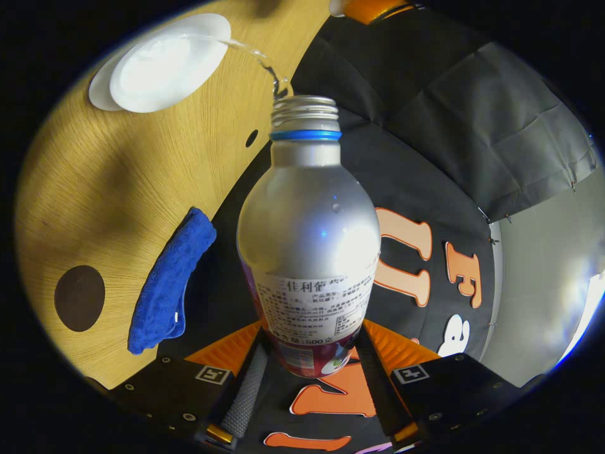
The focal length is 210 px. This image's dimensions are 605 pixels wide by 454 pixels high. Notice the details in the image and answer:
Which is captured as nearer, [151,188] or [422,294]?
[151,188]

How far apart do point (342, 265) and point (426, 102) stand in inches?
28.17

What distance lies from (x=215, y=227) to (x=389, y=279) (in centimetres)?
48.7

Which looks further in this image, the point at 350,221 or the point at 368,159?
the point at 368,159

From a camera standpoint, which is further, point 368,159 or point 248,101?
point 368,159

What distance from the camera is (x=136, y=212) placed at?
18.4 centimetres

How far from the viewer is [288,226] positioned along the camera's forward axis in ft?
0.228

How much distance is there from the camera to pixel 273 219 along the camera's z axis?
7.1 cm

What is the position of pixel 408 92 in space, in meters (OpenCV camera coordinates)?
(0.322, -0.482, 0.438)

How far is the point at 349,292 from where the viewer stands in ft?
0.258

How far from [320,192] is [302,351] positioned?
3.88 inches

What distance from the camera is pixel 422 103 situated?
1.502ft

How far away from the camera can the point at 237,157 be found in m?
0.447

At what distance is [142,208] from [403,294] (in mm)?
626

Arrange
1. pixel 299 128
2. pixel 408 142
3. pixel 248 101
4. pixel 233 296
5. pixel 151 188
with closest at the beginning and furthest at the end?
pixel 299 128 < pixel 151 188 < pixel 248 101 < pixel 233 296 < pixel 408 142

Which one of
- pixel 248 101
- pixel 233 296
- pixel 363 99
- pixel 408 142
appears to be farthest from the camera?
pixel 408 142

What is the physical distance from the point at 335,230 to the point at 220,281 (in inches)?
17.14

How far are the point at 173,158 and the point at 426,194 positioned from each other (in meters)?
0.806

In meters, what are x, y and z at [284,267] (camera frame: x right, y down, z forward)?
(-0.006, 0.016, 0.071)

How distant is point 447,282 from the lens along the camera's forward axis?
1.884 feet

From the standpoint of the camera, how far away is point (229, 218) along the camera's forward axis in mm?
498

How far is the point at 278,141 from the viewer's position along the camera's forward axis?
0.076m

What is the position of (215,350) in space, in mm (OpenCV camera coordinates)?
(-51, 79, 89)
